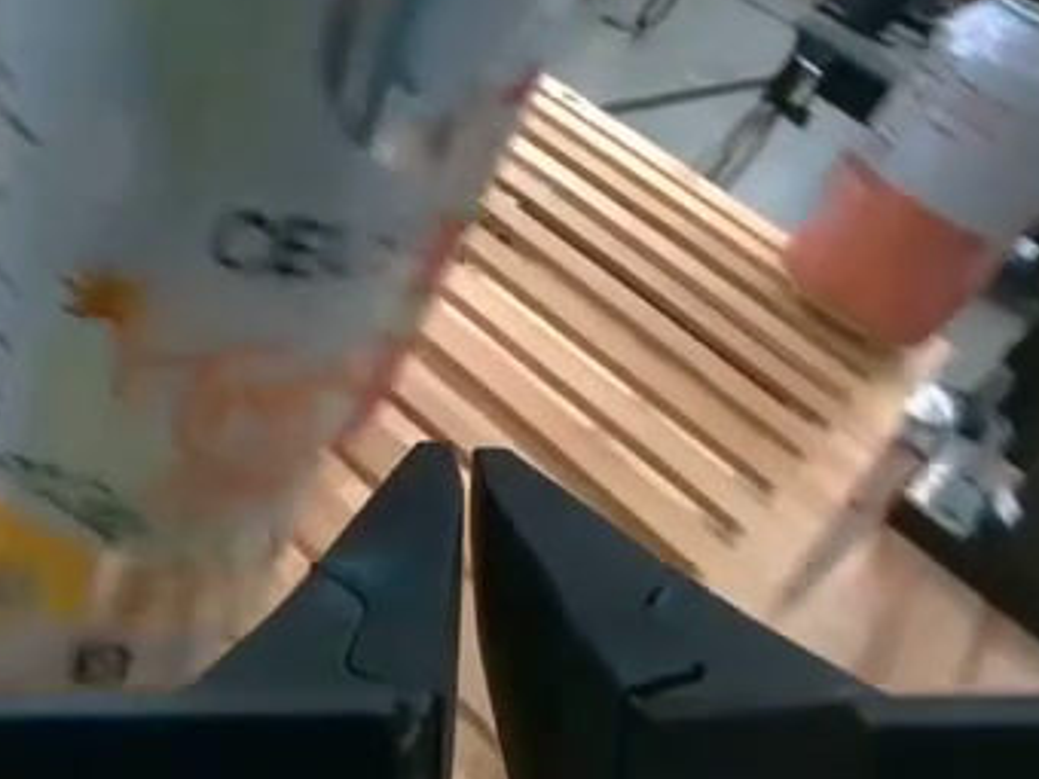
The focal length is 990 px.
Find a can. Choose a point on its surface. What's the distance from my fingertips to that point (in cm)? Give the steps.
Where the fingertips would meet: pixel (467, 487), depth ≈ 11.0 cm
Can: pixel (1009, 108), depth ≈ 31.4 cm
Forward = object depth - fingertip depth = 31.4 - 11.0 = 20.4 cm
Right of the fingertips ≈ 19.3 cm
Down from the fingertips ≈ -8.5 cm
Distance = √(forward² + right² + down²) = √(20.4² + 19.3² + (-8.5)²) = 29.3 cm
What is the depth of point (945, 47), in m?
0.330
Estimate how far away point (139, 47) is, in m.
0.091
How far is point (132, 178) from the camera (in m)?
0.098
